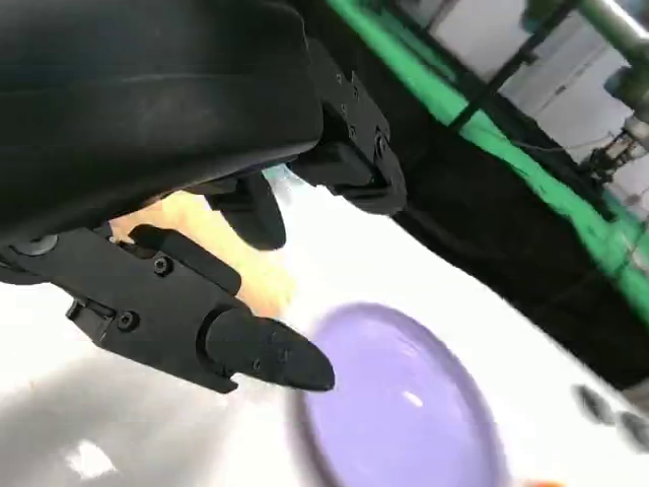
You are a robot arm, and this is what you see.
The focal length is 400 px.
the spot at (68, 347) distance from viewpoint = 0.230 m
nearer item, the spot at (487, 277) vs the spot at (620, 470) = the spot at (620, 470)
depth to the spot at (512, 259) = 0.797 m
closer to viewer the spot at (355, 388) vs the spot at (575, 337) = the spot at (355, 388)
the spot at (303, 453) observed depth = 0.263 m
